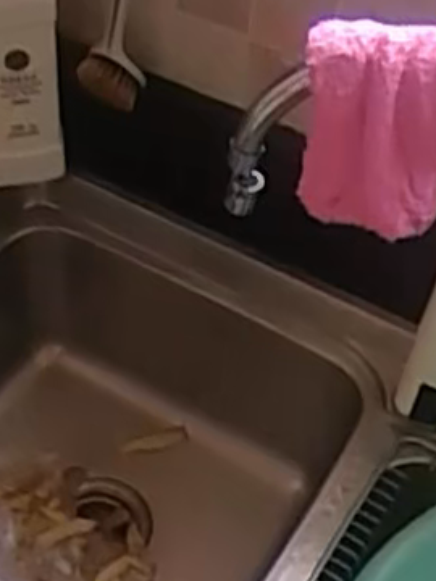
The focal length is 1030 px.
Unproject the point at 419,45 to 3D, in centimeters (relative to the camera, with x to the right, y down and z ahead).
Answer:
(11.7, -14.3, 62.0)

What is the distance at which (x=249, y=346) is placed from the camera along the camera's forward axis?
1.00m

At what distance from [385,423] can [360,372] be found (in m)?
0.07

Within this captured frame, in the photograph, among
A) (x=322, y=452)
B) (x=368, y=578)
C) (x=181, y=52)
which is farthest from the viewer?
(x=322, y=452)

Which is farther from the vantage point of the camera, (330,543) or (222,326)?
(222,326)

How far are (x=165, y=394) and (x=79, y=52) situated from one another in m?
0.37

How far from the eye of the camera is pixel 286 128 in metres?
0.92

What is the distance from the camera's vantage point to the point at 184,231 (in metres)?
0.99

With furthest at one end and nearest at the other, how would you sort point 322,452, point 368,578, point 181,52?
point 322,452
point 181,52
point 368,578

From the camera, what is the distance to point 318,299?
3.114ft

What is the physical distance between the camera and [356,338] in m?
0.94

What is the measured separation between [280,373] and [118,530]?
243mm

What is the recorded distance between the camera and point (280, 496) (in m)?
1.05

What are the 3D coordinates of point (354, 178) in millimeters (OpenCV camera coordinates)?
(85, -70, 656)

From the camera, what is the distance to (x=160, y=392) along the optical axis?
43.34 inches

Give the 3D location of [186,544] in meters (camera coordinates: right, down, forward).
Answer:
(-0.032, 0.258, 1.029)

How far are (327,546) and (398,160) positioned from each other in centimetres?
33.6

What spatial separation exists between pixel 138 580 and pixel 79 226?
35.5 centimetres

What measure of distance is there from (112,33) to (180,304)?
0.874 feet

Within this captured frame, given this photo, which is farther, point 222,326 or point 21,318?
point 21,318

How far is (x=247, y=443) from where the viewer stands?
1.08 meters

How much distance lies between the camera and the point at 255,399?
1.04 meters

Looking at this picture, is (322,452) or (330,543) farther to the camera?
(322,452)
